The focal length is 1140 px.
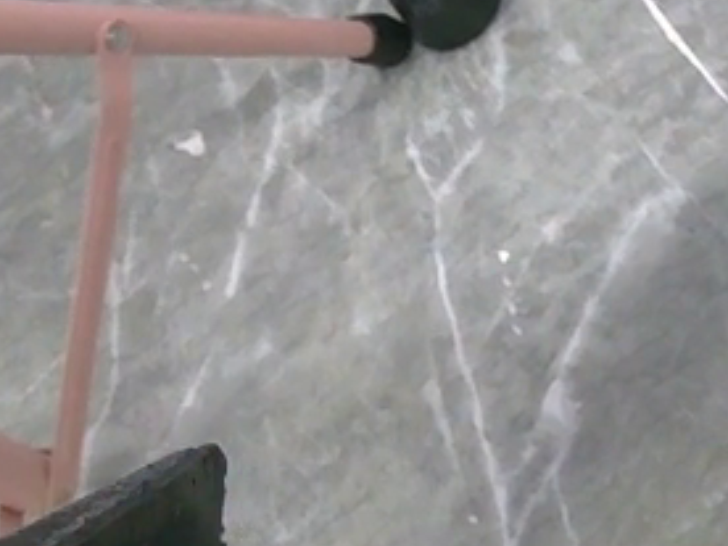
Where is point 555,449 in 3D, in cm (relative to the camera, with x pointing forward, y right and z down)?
(37.5, 6.4, 5.9)

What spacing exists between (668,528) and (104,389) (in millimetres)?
210

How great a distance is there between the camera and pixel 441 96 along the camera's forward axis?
17.57 inches

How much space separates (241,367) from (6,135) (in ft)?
0.495

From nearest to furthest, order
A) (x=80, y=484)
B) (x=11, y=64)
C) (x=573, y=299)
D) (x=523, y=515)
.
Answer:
(x=523, y=515)
(x=573, y=299)
(x=80, y=484)
(x=11, y=64)

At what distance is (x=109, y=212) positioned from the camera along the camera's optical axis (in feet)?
1.121

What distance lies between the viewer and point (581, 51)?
0.436 m

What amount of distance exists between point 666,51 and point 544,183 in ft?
0.232

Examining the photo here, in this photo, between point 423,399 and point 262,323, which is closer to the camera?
point 423,399

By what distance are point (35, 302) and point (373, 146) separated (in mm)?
139

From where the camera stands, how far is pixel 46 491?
1.232 feet

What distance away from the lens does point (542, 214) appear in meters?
0.412

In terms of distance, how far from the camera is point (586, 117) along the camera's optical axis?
1.391ft

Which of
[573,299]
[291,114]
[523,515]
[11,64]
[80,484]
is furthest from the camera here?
[11,64]

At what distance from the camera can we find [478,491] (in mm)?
377

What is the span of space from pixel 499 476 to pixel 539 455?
0.015 m

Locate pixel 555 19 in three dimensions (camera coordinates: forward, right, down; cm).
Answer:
(44.6, 7.6, -9.9)

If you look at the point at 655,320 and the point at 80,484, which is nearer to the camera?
the point at 655,320

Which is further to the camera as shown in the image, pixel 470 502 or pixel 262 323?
pixel 262 323

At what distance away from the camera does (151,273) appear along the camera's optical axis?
1.480 ft

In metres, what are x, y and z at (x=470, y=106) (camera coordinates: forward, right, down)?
(0.440, 0.042, -0.063)

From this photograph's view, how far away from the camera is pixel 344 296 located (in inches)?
16.63

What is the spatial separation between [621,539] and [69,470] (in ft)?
0.575
